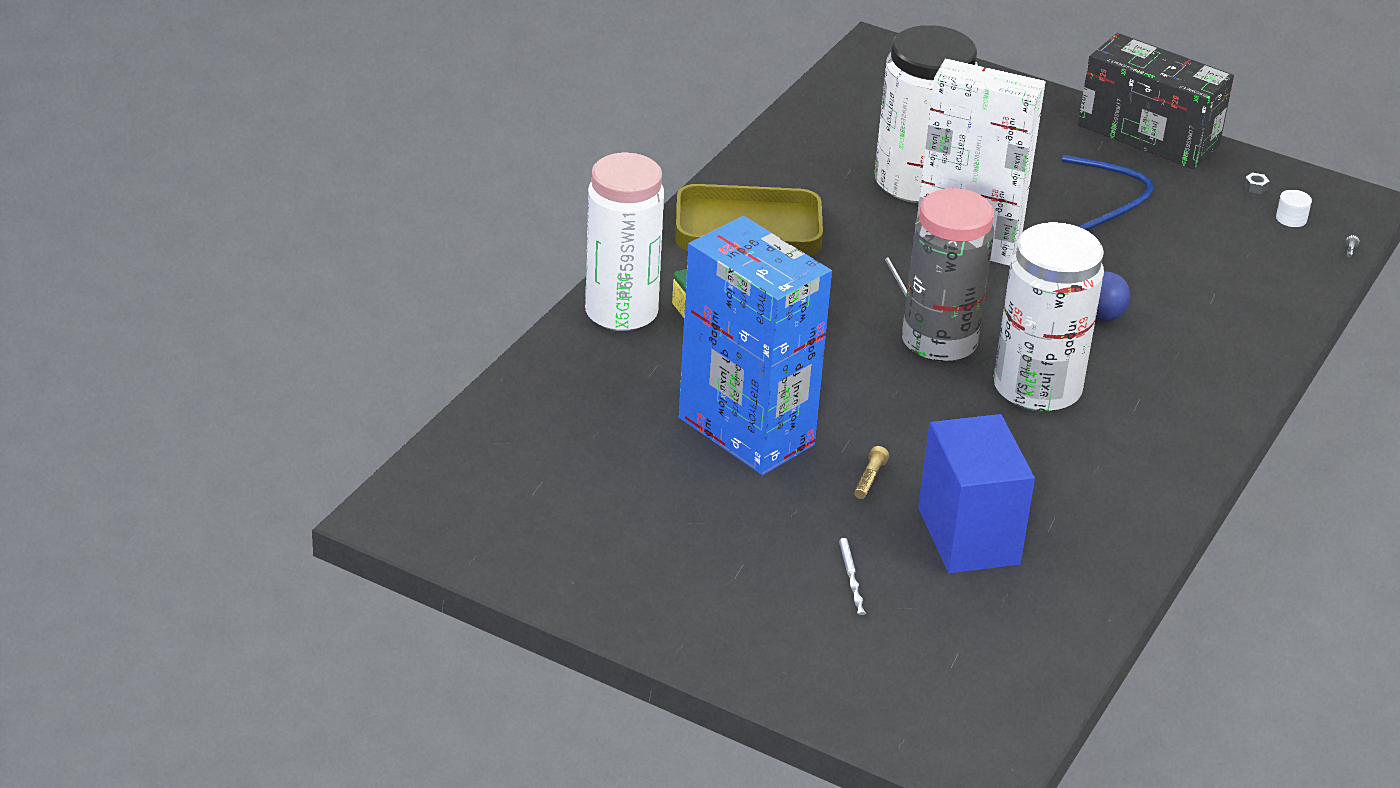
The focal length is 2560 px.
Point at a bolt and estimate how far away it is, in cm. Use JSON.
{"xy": [871, 470], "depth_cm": 202.1}
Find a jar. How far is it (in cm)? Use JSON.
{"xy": [948, 275], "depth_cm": 209.7}
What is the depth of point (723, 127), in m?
4.146
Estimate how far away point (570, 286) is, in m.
3.776
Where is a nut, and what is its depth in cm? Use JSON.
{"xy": [1256, 183], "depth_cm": 238.5}
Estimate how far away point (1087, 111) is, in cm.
245.5
